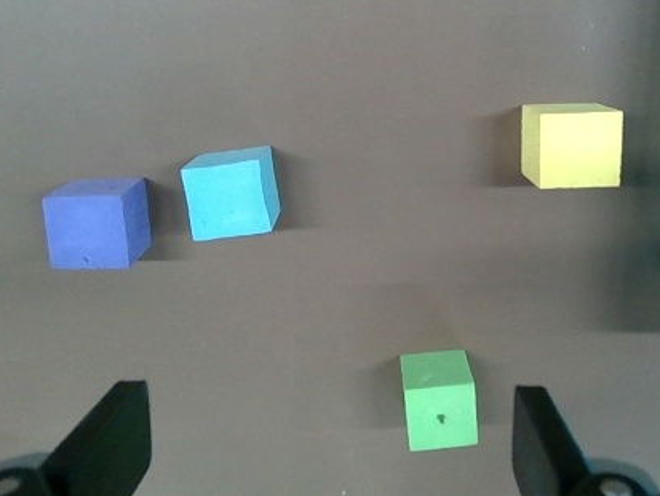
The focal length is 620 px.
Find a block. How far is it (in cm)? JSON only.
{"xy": [95, 218], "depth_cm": 48.1}
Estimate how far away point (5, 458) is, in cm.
59.1
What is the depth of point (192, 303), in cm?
56.2
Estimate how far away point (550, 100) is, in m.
0.530
